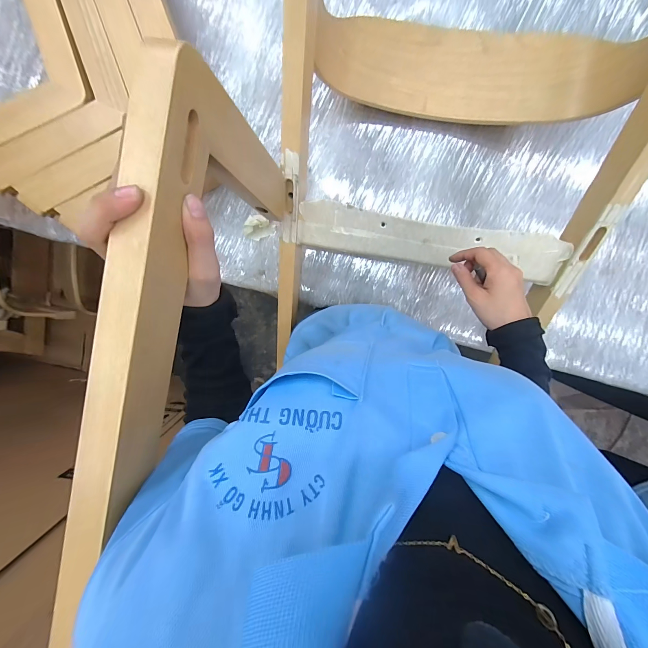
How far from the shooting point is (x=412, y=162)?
59.3 cm

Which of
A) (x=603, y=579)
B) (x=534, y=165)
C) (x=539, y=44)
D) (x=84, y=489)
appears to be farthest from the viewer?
(x=534, y=165)

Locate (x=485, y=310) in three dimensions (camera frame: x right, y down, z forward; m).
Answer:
(0.209, -0.017, 0.380)

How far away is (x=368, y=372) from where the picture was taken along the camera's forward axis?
21.0 cm

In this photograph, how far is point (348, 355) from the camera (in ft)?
0.755

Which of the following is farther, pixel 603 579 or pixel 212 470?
pixel 212 470

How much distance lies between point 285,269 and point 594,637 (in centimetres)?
52.4

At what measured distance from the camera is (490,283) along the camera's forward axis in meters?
0.377

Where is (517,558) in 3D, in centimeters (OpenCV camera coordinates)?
(9.1, 11.0, 13.8)

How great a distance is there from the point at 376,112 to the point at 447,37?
6.68 inches

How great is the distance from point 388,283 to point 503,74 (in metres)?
0.411

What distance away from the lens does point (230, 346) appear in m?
0.334

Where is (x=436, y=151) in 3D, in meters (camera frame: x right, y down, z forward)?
(0.225, -0.345, 0.587)

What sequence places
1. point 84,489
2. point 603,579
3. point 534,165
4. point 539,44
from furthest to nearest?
point 534,165 > point 539,44 > point 84,489 > point 603,579

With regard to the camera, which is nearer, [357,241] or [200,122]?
[200,122]

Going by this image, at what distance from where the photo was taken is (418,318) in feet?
2.124

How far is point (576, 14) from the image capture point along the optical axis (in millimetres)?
546

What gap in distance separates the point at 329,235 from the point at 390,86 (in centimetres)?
30.2

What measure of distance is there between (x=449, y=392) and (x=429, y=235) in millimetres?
368

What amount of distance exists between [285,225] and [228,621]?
0.484 metres

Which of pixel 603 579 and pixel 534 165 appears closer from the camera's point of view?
pixel 603 579

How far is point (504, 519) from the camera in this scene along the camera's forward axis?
0.145 metres

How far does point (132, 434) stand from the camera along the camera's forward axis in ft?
0.673
